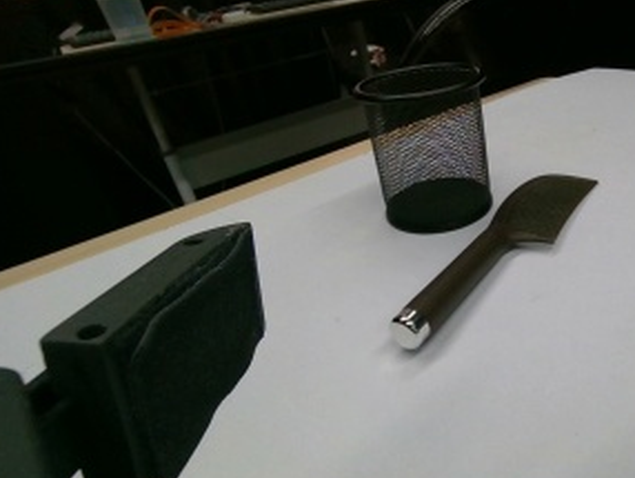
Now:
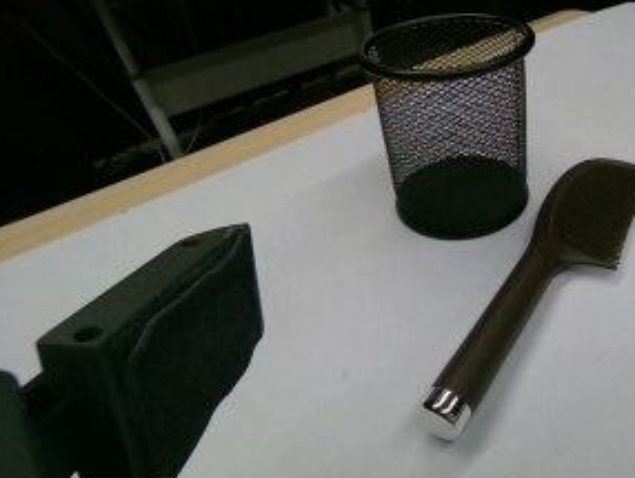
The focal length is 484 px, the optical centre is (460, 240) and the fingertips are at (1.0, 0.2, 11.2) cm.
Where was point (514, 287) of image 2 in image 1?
[471, 251]
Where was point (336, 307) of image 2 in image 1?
[333, 281]
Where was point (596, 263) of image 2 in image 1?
[536, 239]
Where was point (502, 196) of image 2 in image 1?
[470, 201]
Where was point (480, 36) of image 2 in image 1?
[449, 80]
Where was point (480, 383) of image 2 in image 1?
[439, 311]
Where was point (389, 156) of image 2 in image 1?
[381, 180]
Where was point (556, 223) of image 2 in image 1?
[509, 214]
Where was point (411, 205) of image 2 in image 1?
[398, 211]
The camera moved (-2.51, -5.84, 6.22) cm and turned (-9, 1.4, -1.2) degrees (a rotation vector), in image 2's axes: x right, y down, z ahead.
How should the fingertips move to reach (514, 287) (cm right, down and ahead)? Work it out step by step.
In image 1: (471, 251)
Lens distortion: small
Without the rotation = (471, 251) rotated by (9, -1.4, 1.2) degrees = (460, 175)
Disparity in y = 175 - 287 = -112 px
Pixels from centre = 175 - 240 = -65 px
Depth = (focal length * move down - pixels from centre * move ahead) / disparity = (484 * (-5.84) - (-65) * 6.22) / (-112) = (-2826.56 - (-404.3)) / (-112) = -2422.26 / (-112) = 21.6 cm
Right of the camera = (x - centre x) * depth / focal length = (514 - 460) * 21.6 / 484 = 2.4 cm
Down from the camera = (y - centre y) * depth / focal length = (287 - 240) * 21.6 / 484 = 2.1 cm
From the fingertips = (right, down, depth) - fingertips = (2.4, 2.1, 21.6) - (1.0, 0.2, 11.2) = (1.4, 1.9, 10.4) cm
Is that point where the fingertips would close? no
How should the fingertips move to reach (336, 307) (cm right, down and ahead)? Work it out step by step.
In image 1: (333, 281)
Lens distortion: small
Without the rotation = (333, 281) rotated by (9, -1.4, 1.2) degrees = (320, 202)
Disparity in y = 202 - 307 = -105 px
Pixels from centre = 202 - 240 = -38 px
Depth = (focal length * move down - pixels from centre * move ahead) / disparity = (484 * (-5.84) - (-38) * 6.22) / (-105) = (-2826.56 - (-236.36)) / (-105) = -2590.2 / (-105) = 24.7 cm
Right of the camera = (x - centre x) * depth / focal length = (336 - 460) * 24.7 / 484 = -6.3 cm
Down from the camera = (y - centre y) * depth / focal length = (307 - 240) * 24.7 / 484 = 3.4 cm
From the fingertips = (right, down, depth) - fingertips = (-6.3, 3.4, 24.7) - (1.0, 0.2, 11.2) = (-7.3, 3.2, 13.5) cm
Is that point where the fingertips would close? no
